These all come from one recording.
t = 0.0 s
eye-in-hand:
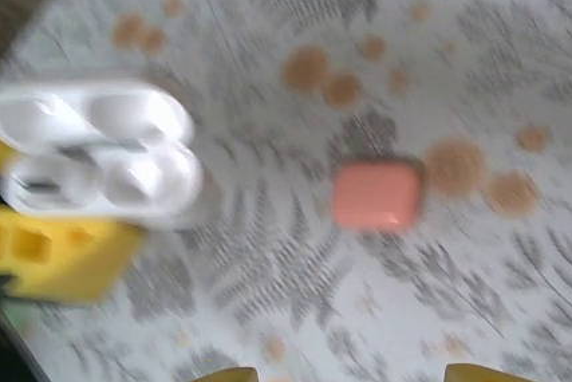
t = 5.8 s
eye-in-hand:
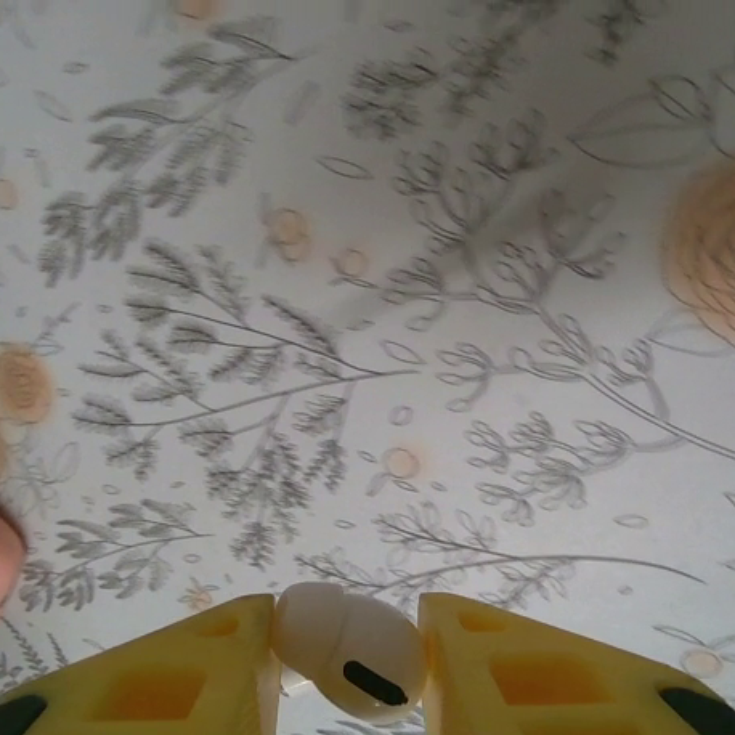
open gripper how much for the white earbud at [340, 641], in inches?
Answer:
Looks like 0.6 in.
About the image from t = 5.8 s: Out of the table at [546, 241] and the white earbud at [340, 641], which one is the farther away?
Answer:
The farther one is the table.
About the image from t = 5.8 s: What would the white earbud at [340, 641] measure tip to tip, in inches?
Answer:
Roughly 0.8 in at its longest.
